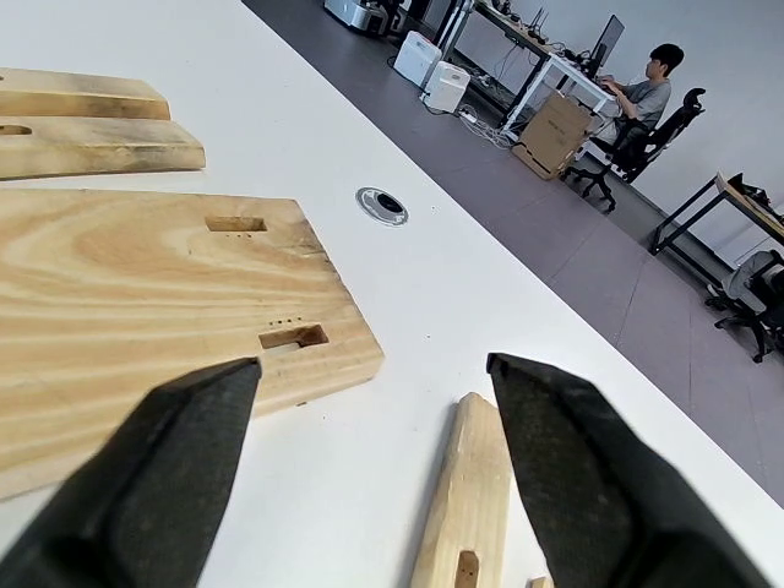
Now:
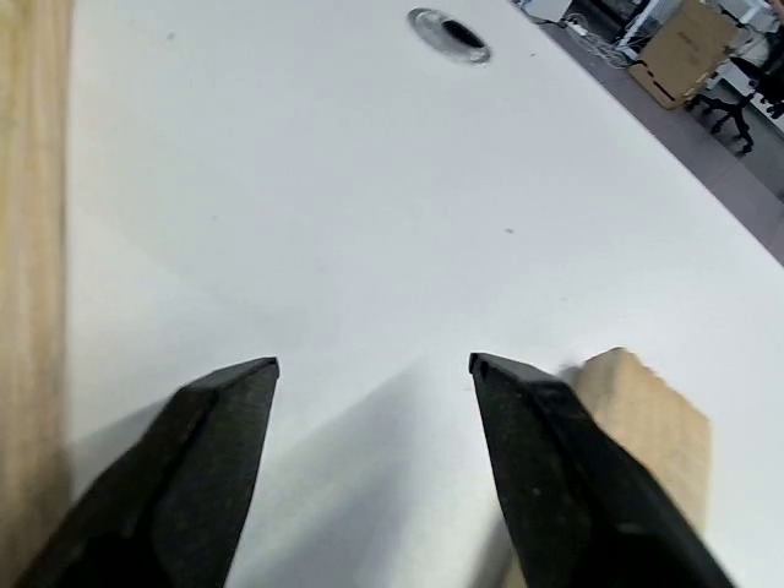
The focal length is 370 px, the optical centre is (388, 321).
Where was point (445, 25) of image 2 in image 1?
[379, 197]
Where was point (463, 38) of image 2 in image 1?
[390, 206]
